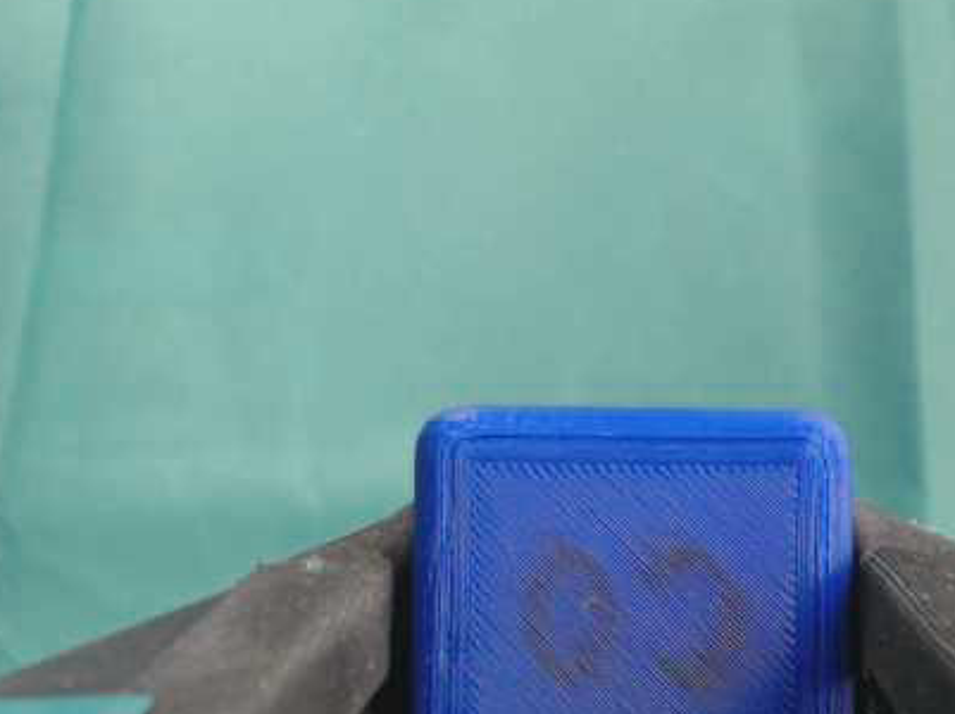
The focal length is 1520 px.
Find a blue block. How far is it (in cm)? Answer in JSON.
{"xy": [634, 574], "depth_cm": 14.6}
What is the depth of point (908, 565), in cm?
14.1
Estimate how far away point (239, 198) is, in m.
0.41
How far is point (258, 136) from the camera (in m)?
0.42
